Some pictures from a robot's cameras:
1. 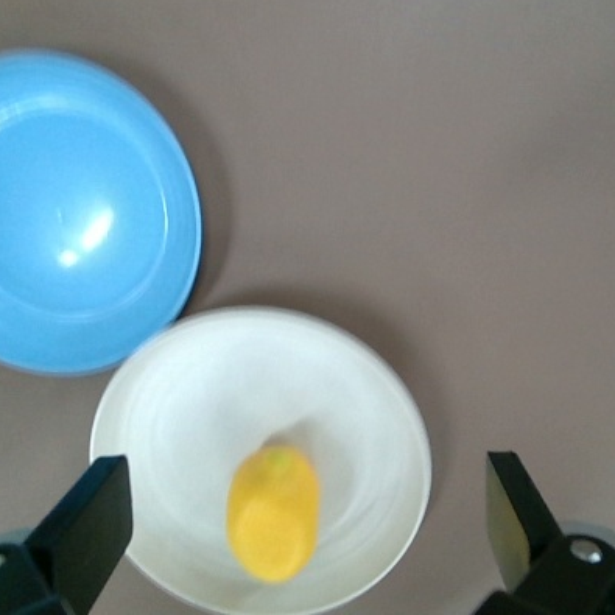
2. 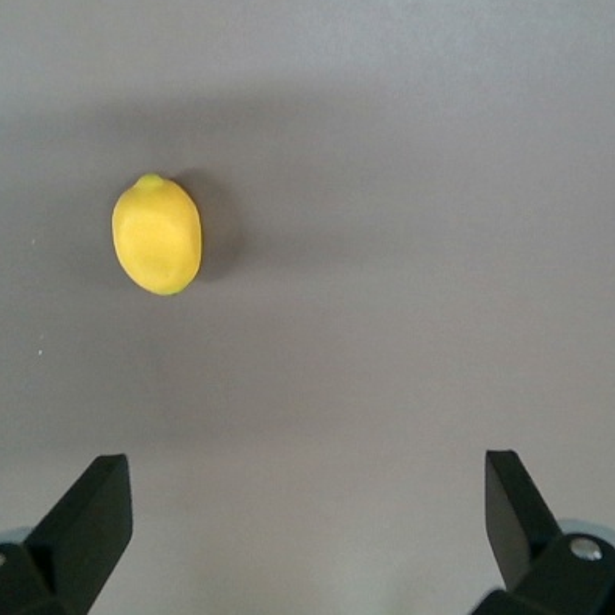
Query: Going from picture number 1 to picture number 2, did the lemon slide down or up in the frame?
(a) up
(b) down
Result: a
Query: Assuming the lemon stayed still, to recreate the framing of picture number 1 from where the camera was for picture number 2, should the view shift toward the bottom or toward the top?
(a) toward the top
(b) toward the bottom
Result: a
